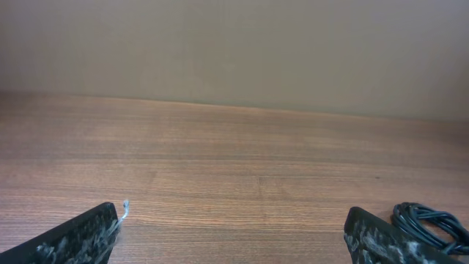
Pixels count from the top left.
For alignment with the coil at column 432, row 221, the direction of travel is right.
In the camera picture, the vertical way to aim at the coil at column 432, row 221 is down.
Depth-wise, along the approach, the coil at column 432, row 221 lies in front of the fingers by 0.173 metres.
